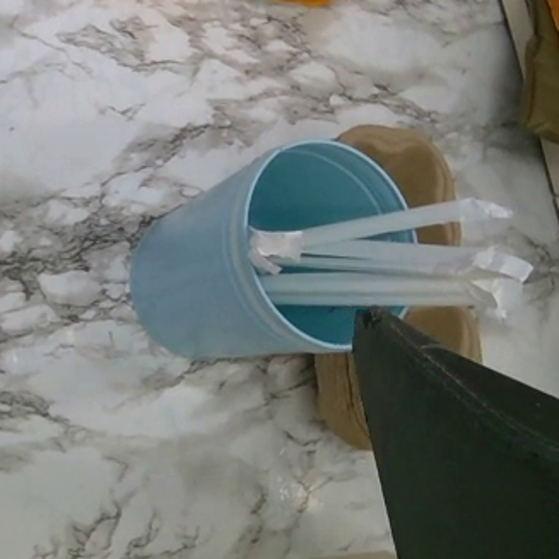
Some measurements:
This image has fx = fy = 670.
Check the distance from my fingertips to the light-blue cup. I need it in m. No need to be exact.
0.21 metres
